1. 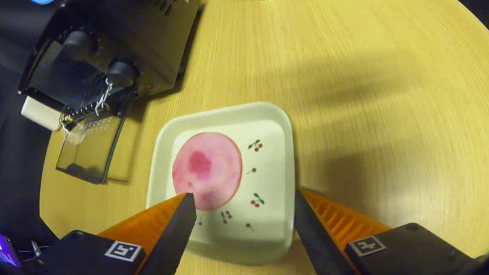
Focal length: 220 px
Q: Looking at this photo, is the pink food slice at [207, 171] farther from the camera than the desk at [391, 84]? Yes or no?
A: Yes
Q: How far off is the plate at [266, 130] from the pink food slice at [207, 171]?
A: 0.072 m
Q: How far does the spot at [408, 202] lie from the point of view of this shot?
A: 0.115 m
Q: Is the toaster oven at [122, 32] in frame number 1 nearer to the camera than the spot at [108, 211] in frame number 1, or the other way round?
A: The toaster oven at [122, 32] in frame number 1
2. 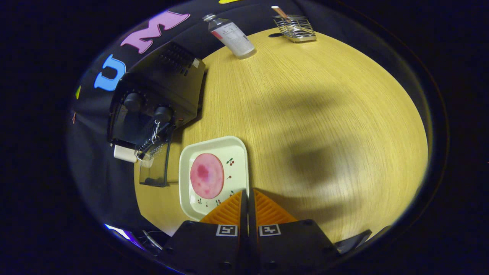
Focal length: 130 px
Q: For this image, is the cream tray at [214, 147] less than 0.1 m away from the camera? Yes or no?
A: No
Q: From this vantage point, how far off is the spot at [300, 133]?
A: 0.143 m
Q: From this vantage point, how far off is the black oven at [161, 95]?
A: 0.156 m
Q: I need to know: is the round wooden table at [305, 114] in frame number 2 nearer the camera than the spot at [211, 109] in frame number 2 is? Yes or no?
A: Yes
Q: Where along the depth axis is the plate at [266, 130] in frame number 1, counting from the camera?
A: 0.190 m
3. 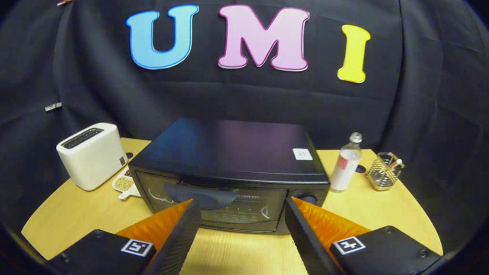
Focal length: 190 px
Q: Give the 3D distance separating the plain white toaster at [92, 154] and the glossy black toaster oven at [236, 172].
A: 0.439 m
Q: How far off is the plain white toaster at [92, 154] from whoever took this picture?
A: 0.399 m
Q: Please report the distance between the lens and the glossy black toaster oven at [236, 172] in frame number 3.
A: 0.266 m
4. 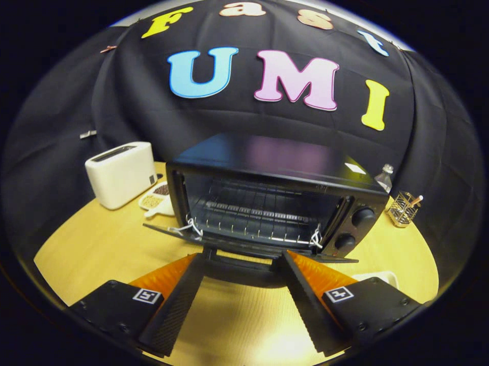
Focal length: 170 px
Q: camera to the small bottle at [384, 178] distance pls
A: 0.335 m
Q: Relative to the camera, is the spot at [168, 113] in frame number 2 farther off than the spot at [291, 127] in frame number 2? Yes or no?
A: Yes
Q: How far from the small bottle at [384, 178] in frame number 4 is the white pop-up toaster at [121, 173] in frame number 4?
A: 0.711 m
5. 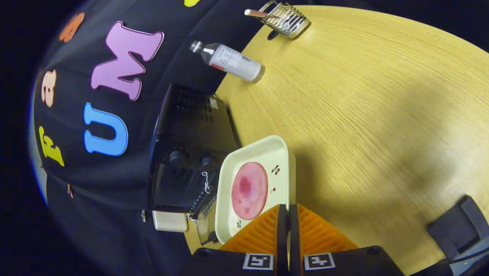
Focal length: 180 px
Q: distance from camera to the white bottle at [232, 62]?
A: 0.381 m
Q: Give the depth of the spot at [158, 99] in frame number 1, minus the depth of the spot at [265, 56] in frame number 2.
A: 0.072 m
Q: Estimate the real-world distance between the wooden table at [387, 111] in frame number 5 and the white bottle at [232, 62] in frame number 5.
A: 0.344 m
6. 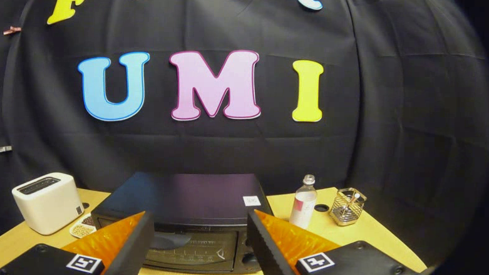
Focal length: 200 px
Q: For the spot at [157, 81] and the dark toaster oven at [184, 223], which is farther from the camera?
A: The spot at [157, 81]
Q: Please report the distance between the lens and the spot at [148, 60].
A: 0.717 m
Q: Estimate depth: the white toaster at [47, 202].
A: 0.329 m
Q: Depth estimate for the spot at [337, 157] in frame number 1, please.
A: 0.155 m
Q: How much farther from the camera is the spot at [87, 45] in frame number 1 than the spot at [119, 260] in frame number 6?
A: 0.088 m
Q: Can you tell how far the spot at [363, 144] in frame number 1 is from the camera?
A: 0.148 m
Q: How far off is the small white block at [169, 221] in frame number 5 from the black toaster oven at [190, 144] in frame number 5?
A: 0.575 m
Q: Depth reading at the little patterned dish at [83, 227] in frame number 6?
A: 0.400 m
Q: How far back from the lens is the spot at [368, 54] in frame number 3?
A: 0.694 m
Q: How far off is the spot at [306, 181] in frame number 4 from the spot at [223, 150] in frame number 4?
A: 0.149 m
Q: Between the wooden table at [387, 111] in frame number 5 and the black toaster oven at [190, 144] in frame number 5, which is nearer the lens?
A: The wooden table
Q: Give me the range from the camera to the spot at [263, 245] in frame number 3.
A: 0.309 m
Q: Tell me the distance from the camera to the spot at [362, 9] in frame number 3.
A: 0.575 m
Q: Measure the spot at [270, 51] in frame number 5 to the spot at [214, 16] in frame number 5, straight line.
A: 0.413 m
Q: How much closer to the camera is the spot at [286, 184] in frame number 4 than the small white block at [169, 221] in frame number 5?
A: 0.458 m
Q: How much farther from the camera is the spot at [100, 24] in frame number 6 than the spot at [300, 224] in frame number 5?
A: 0.517 m
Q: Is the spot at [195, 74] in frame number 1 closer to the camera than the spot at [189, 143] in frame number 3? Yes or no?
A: Yes
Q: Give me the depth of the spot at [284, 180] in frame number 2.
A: 0.137 m
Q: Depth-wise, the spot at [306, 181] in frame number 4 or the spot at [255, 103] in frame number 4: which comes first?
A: The spot at [306, 181] in frame number 4
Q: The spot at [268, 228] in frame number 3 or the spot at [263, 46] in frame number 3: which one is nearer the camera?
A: The spot at [268, 228] in frame number 3
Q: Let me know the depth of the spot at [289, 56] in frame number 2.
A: 0.187 m
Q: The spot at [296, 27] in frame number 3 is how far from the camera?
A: 0.646 m
